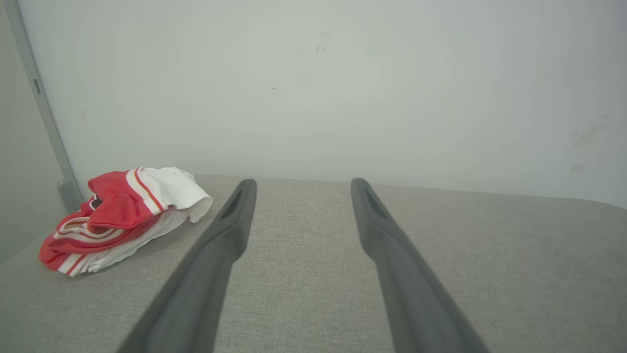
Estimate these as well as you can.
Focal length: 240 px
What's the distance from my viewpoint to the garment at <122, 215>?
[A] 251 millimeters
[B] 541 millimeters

[A]

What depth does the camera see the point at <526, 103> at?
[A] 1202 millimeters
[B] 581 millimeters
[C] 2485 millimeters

[B]

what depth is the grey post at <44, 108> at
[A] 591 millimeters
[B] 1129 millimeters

[A]

